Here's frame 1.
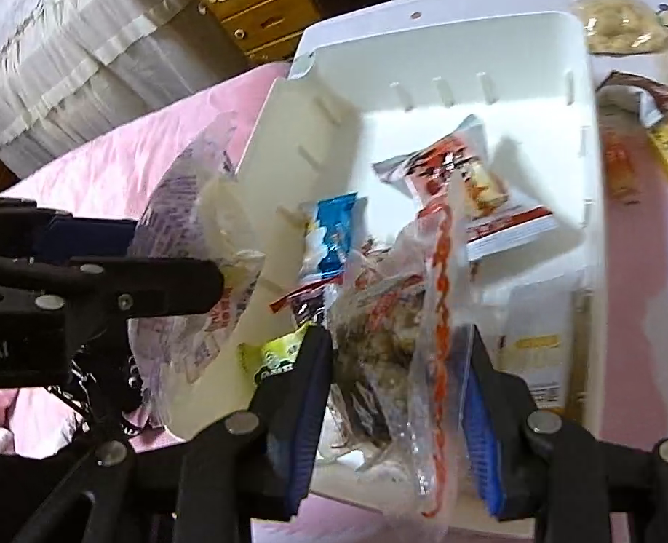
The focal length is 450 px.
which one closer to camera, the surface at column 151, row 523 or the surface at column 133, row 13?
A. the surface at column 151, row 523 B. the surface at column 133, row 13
A.
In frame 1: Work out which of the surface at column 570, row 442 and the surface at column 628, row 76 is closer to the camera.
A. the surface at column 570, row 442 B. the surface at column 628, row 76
A.
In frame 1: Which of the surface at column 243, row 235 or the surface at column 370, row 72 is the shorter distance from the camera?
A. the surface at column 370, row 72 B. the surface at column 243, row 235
B.
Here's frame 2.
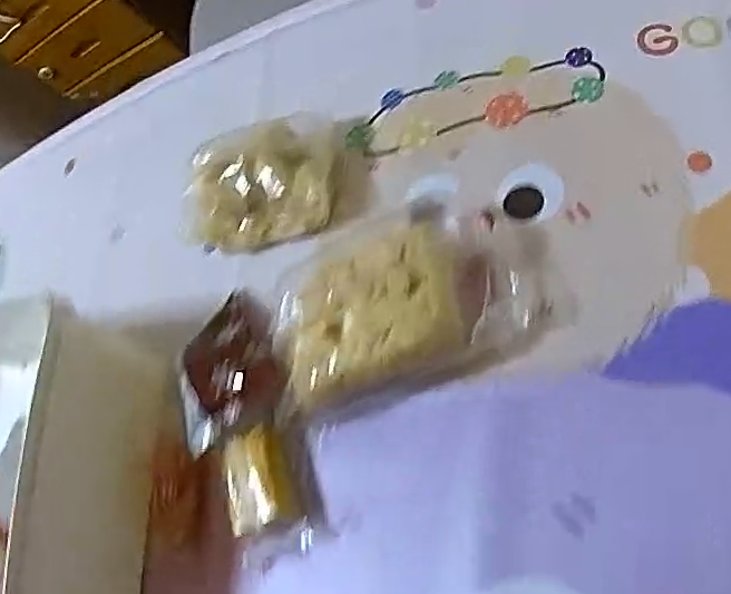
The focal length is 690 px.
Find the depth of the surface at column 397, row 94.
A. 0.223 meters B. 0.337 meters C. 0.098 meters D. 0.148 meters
B.
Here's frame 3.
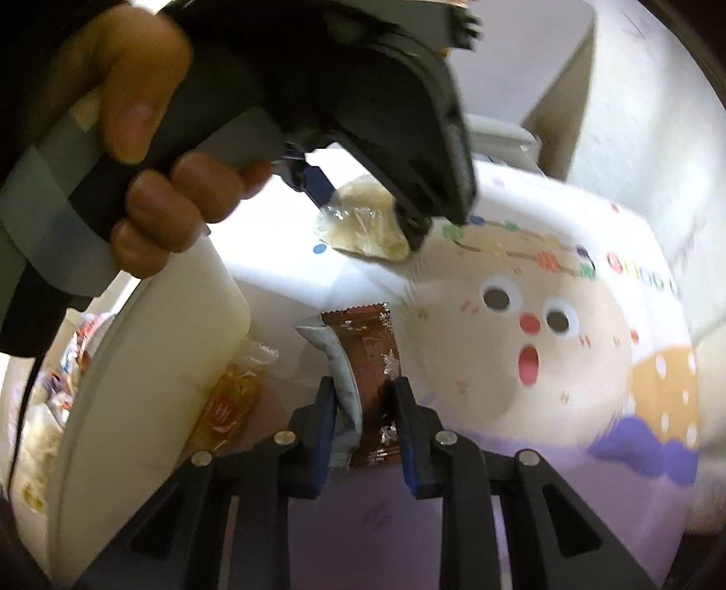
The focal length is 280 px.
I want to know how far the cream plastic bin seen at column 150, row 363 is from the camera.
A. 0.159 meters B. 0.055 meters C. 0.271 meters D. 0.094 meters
D.
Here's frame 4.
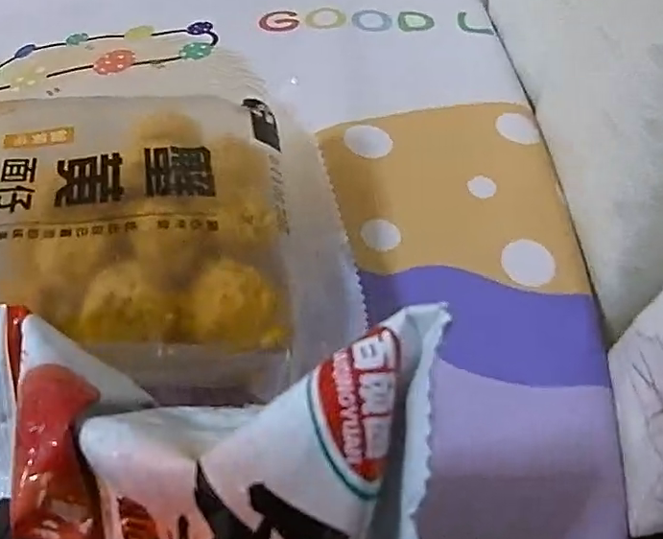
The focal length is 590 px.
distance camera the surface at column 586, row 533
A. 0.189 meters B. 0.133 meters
B.
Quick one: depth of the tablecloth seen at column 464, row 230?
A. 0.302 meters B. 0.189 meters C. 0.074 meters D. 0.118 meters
B.
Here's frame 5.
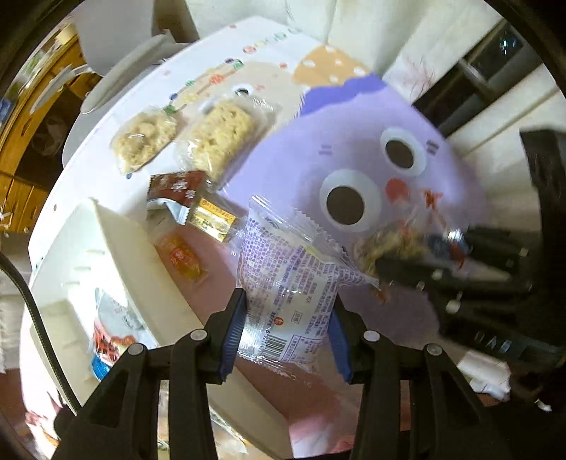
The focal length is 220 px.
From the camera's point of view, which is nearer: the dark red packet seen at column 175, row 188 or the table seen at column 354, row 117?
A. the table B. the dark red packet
B.
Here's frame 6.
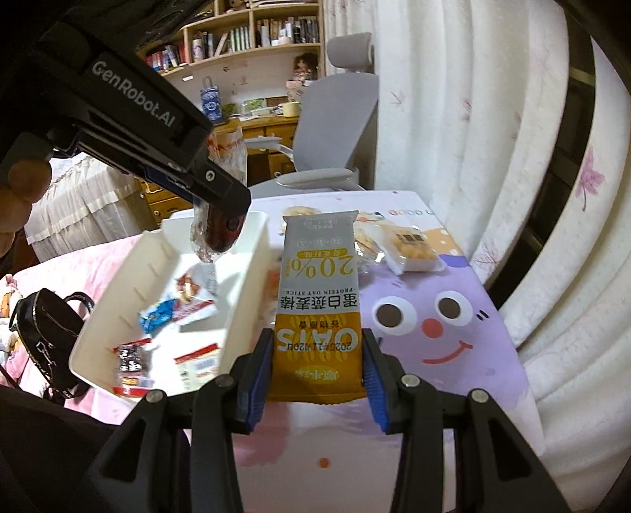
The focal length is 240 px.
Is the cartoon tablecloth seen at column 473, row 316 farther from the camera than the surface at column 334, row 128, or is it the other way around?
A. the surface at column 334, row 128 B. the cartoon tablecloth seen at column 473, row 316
A.
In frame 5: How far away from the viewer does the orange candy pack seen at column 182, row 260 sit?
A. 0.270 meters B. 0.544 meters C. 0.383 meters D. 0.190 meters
D.
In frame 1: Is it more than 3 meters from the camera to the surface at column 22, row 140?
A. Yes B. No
B.
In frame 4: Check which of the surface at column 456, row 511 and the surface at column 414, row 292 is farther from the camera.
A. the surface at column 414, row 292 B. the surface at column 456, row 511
A.
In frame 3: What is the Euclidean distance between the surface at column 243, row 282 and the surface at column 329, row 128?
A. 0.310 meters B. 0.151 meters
B.
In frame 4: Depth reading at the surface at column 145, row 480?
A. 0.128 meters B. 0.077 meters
B.
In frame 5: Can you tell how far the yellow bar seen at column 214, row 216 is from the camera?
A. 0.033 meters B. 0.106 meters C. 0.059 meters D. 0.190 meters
D.
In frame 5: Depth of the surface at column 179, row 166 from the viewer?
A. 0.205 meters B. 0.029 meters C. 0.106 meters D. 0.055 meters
A.
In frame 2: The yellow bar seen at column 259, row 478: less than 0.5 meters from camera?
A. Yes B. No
A.
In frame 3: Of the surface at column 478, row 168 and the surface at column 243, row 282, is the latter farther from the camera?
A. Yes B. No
B.
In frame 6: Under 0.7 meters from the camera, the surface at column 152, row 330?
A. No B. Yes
B.
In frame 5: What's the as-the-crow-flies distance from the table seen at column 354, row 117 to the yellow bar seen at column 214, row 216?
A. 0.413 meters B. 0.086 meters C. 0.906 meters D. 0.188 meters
D.
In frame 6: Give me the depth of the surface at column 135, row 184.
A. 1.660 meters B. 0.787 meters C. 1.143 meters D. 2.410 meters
C.
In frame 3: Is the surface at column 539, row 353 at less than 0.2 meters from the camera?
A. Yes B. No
A.
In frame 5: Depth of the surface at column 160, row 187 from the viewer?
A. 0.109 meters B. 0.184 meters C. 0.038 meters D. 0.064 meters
B.
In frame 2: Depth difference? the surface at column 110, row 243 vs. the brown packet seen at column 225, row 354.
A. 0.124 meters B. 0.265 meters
A.
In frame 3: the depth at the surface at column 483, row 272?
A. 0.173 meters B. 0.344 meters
A.
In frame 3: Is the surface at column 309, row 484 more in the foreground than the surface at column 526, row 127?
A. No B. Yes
B.
